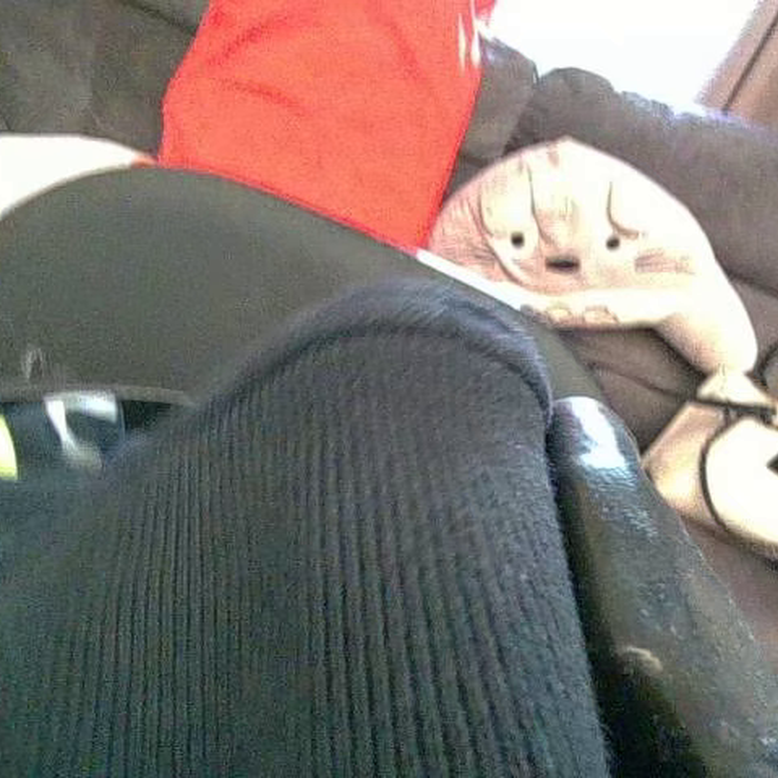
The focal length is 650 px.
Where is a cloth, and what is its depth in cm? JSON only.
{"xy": [336, 106], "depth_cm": 84.9}
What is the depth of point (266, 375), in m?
0.071
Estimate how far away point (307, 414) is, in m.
0.067
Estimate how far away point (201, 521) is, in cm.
6.7
